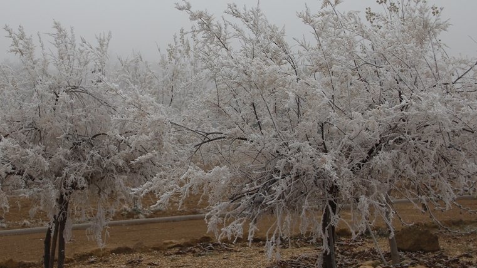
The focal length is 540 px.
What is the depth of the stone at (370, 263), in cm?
971.5
